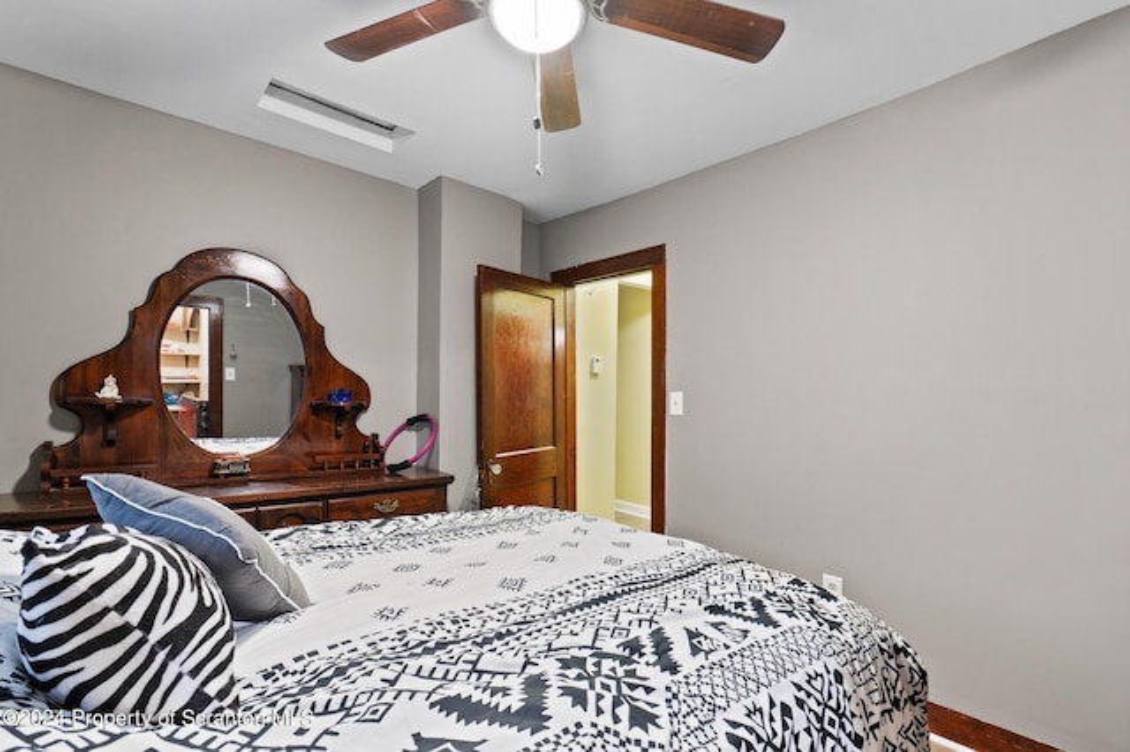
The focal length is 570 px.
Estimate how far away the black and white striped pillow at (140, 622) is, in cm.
73.1
